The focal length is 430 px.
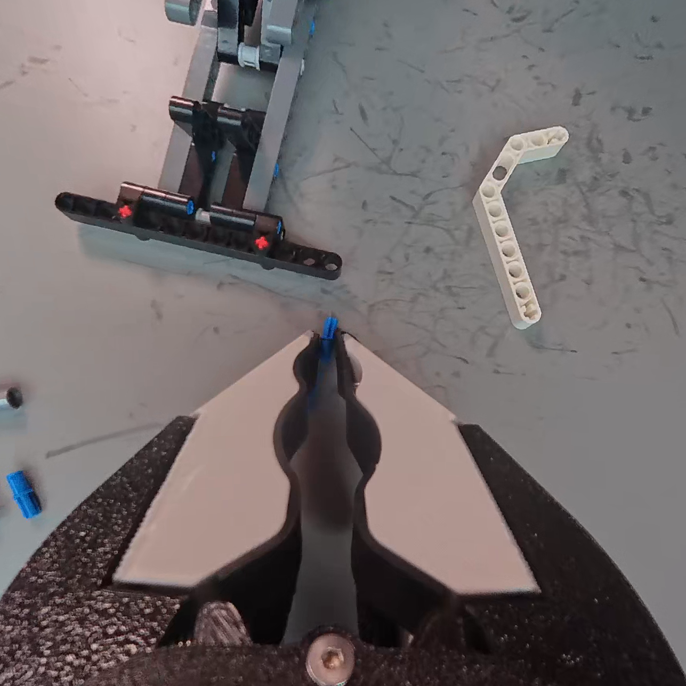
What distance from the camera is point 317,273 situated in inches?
6.18

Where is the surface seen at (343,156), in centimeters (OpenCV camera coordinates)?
(-0.1, -7.1, 17.7)

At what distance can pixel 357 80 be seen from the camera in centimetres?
18.6

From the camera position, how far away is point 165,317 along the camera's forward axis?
156 mm

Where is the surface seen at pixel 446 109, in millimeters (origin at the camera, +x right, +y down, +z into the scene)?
(41, -92, 184)

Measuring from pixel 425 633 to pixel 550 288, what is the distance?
14.1 cm

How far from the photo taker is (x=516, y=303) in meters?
0.155

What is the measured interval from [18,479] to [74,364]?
42 millimetres

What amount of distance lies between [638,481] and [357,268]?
0.123 meters

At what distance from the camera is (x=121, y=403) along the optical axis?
147 millimetres

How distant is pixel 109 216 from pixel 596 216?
0.181 m

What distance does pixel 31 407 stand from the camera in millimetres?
145

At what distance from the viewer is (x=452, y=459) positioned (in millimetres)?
85

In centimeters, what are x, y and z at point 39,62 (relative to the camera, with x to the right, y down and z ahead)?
(-12.4, -11.2, 18.2)

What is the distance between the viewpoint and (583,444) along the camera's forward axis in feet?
0.491

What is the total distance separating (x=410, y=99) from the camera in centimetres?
18.5
